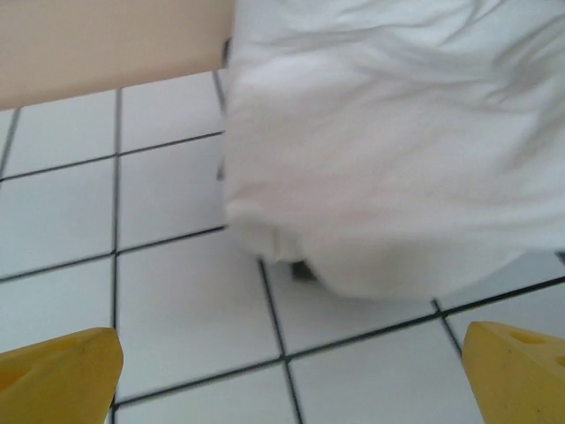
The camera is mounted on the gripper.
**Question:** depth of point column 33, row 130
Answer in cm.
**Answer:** Approximately 32.7 centimeters.

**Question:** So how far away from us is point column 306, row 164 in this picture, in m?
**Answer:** Approximately 0.174 meters.

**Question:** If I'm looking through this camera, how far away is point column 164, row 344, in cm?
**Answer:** Approximately 21.2 centimeters.

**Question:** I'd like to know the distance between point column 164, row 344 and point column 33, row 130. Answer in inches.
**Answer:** Approximately 10.0 inches.

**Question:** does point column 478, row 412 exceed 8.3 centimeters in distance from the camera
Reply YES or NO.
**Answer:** YES.

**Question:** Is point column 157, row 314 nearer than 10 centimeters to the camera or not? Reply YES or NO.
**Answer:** NO.

